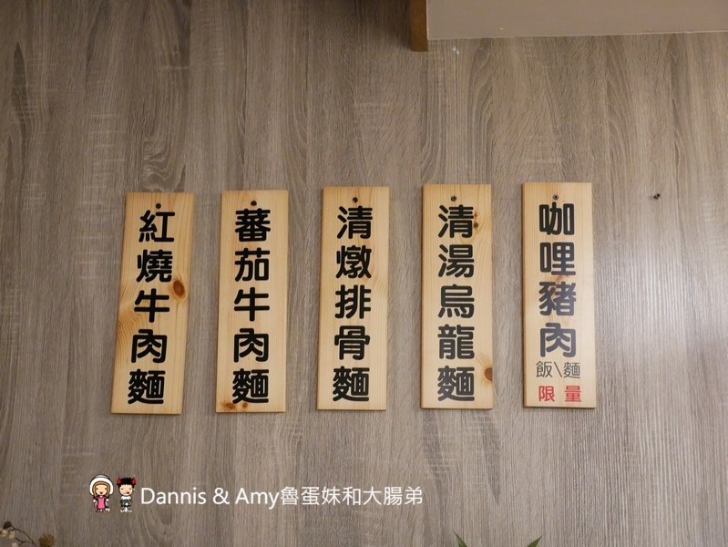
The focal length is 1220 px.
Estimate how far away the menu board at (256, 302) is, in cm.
169.2
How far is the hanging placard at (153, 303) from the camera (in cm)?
169.9
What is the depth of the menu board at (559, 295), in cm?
167.0
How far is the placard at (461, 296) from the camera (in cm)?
167.7
